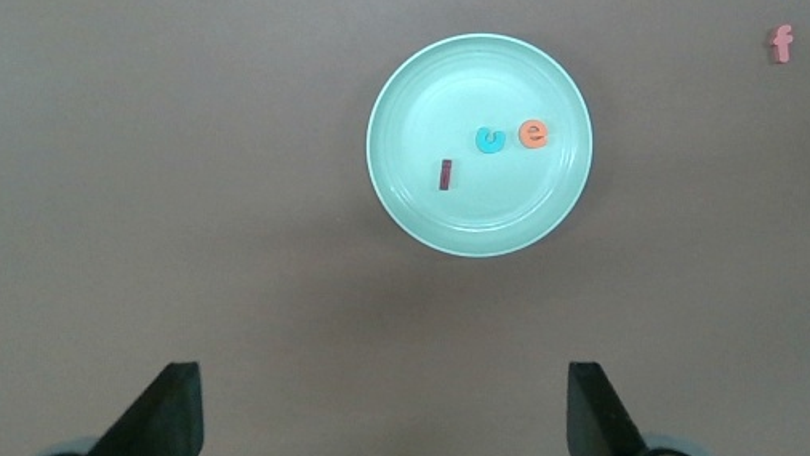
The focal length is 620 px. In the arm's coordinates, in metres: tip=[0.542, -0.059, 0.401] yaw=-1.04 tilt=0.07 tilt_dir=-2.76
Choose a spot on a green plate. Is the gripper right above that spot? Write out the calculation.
Green plate: pixel (465, 85)
Where the gripper would land: (419, 141)
Error right in the picture ≈ 0.043 m
Error up in the picture ≈ 0.049 m
Picture right, in the arm's axes = (cos(yaw), sin(yaw)) = (cos(-1.04), sin(-1.04)) = (0.506, -0.862)
Picture up, in the arm's axes = (-sin(yaw), cos(yaw)) = (0.862, 0.506)
Move = error right × picture right + error up × picture up = 0.043 × (0.506, -0.862) + 0.049 × (0.862, 0.506) = (0.064, -0.012) m
Target = tip + move = (0.542, -0.059) + (0.064, -0.012) = (0.606, -0.071) m
Length of the move = √(0.064² + (-0.012)²) = 0.065 m
Lined up (within 0.02 m)? 0.065 ≥ 0.02, so no
